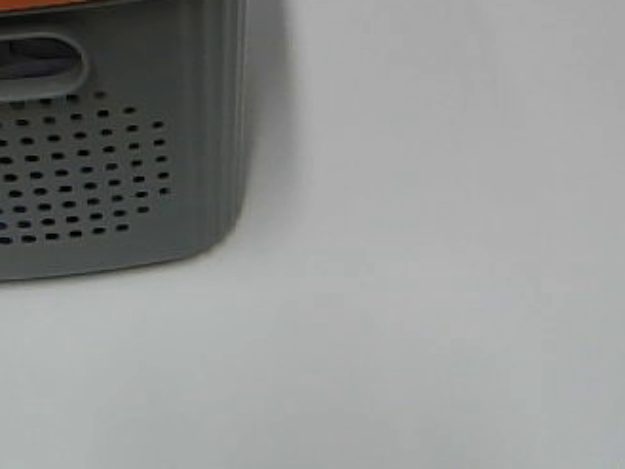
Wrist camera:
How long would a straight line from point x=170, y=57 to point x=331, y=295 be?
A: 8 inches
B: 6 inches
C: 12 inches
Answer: B
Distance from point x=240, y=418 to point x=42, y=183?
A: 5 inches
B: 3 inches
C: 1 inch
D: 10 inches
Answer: A
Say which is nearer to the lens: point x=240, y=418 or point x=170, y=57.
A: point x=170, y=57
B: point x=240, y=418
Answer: A
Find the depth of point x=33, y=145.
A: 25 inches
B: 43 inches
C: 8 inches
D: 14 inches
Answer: D
